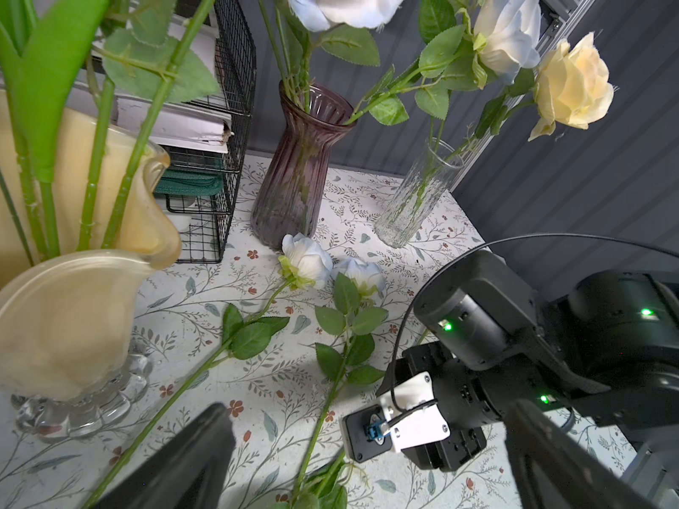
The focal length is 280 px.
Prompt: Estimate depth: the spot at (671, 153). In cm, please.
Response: 44.8 centimeters

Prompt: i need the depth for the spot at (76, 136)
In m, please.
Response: 0.171 meters

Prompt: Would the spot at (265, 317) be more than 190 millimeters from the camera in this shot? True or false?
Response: True

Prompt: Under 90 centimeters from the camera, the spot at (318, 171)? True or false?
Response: True

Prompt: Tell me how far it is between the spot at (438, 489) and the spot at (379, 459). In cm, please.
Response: 8.1 centimeters

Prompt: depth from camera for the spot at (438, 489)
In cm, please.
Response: 33.0 centimeters

